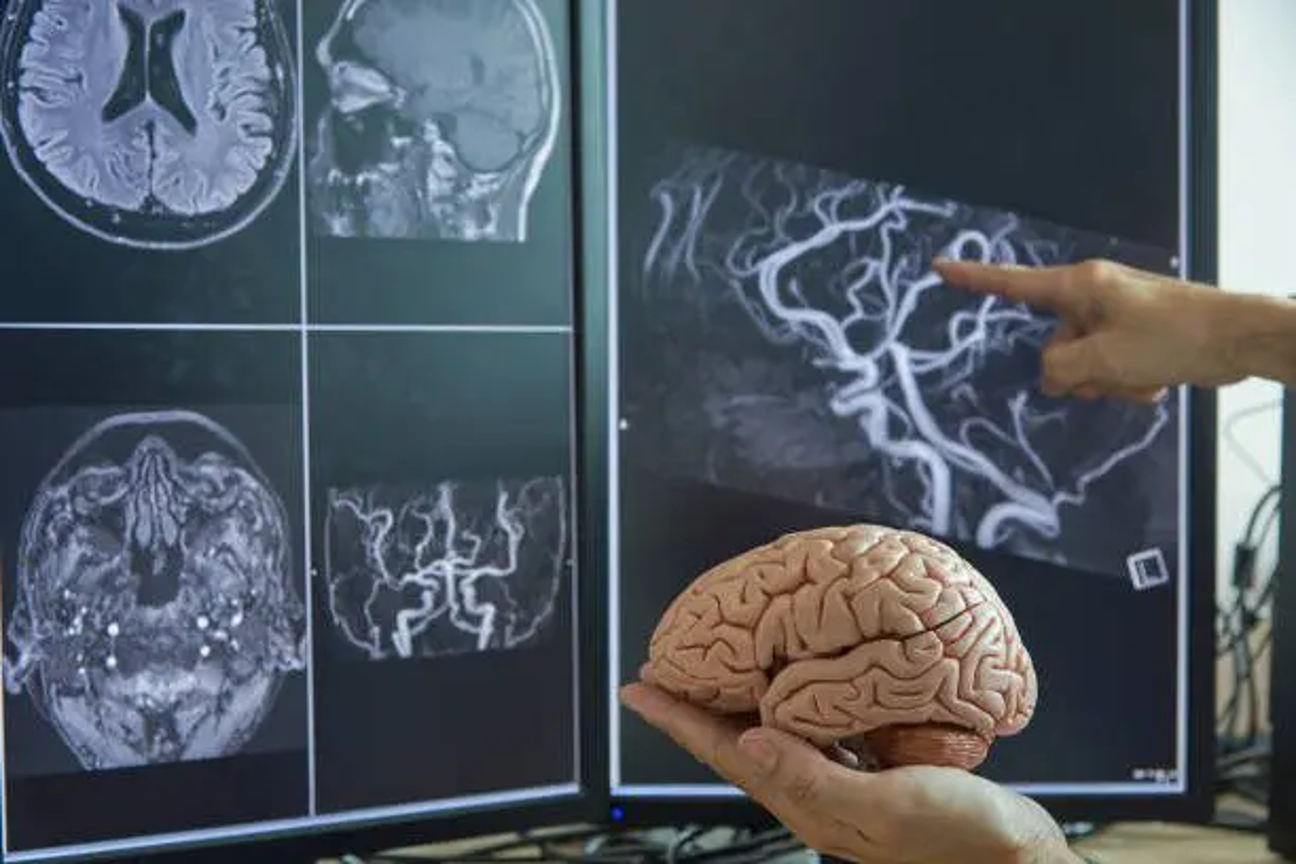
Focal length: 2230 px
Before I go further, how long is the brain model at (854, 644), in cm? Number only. 16.0
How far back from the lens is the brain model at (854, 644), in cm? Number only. 95.0
